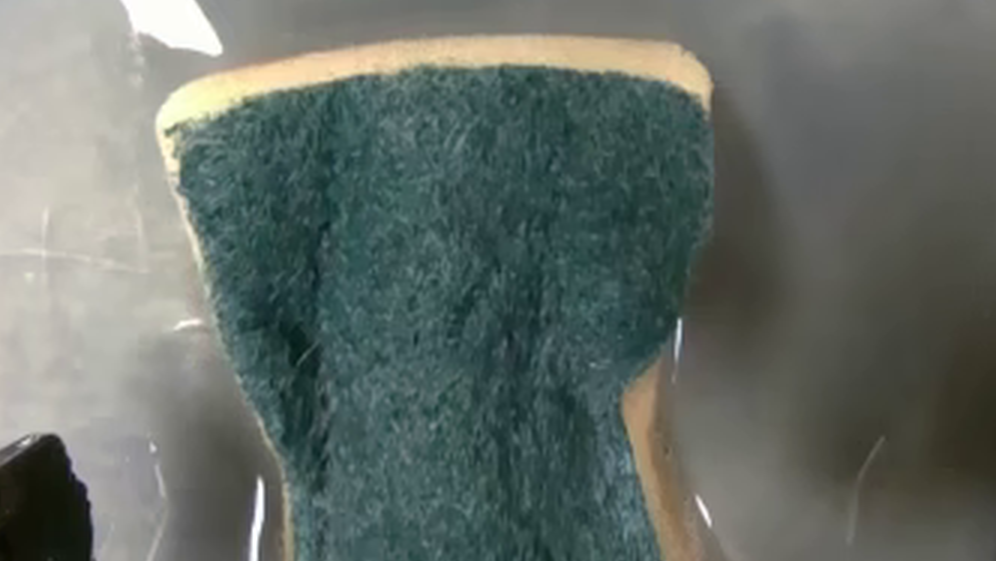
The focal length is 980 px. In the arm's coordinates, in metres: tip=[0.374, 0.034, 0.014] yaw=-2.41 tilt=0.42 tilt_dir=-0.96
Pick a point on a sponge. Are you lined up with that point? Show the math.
Sponge: at (445, 187)
Where the gripper would land: (561, 487)
Offset right in the picture: about -0.011 m
Offset up in the picture: about 0.030 m
Picture right, in the arm's axes = (cos(yaw), sin(yaw)) = (cos(-2.41), sin(-2.41)) = (-0.744, -0.668)
Picture up, in the arm's axes = (-sin(yaw), cos(yaw)) = (0.668, -0.744)
Move = offset right * picture right + offset up * picture up = -0.011 * (-0.744, -0.668) + 0.030 * (0.668, -0.744) = (0.028, -0.015) m
New position = tip + move = (0.374, 0.034) + (0.028, -0.015) = (0.402, 0.019) m
Length of the move = sqrt(0.028^2 + (-0.015)^2) = 0.032 m
Lined up (within 0.02 m)? 0.032 >= 0.02, so no
